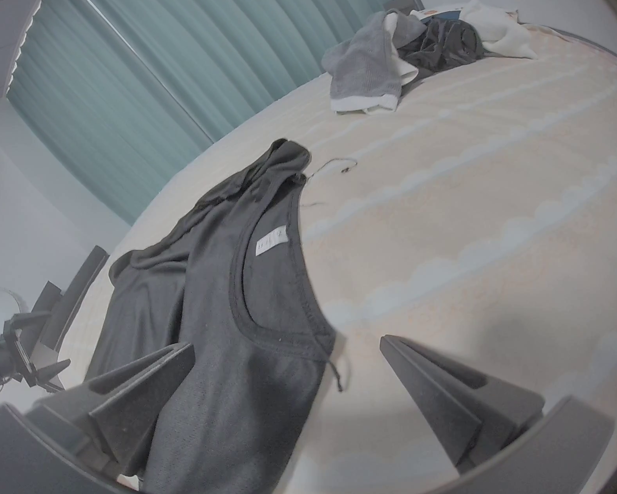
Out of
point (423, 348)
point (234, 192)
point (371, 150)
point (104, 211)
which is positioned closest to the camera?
point (423, 348)

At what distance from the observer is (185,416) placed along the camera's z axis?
0.332 feet

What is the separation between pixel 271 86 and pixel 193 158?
90.4cm

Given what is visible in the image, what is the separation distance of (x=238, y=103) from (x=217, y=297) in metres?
1.614

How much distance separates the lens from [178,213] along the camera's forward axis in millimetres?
431

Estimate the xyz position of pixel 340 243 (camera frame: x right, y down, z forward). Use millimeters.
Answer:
(22, -2, 140)

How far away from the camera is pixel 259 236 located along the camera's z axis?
0.189 metres

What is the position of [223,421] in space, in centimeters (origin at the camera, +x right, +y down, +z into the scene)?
(-4.7, 10.5, 9.1)

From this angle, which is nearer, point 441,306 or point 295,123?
point 441,306

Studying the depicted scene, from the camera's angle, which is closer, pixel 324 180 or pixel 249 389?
pixel 249 389

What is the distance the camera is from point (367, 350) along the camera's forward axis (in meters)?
0.091

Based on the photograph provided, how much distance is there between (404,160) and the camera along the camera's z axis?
0.162 m

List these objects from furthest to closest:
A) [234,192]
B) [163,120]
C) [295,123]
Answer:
[163,120] > [295,123] > [234,192]

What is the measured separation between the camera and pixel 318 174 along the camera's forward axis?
0.213 m

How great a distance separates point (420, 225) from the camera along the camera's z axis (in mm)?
118

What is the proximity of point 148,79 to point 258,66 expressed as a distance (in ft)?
2.847

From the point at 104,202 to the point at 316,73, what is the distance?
103.10 inches

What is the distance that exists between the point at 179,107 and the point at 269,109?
3.081 feet

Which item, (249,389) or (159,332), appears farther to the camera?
(159,332)

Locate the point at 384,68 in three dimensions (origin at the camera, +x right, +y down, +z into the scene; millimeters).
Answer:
(118, -251, 226)

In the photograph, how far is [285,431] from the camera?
78mm

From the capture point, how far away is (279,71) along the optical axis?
112.3 centimetres

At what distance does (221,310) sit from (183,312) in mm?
57
